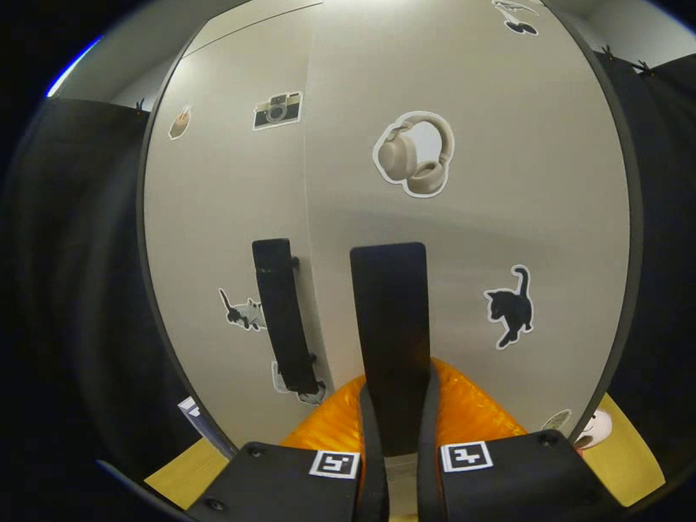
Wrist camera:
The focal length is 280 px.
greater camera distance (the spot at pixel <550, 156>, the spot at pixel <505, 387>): The spot at pixel <505, 387>
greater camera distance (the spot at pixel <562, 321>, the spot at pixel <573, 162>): The spot at pixel <562, 321>
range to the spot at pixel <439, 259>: 15.7 centimetres
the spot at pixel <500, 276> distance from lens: 15.2 centimetres
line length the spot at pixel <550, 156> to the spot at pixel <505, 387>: 19.7 centimetres
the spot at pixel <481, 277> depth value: 15.4 centimetres
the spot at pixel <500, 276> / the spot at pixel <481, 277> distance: 1.3 centimetres
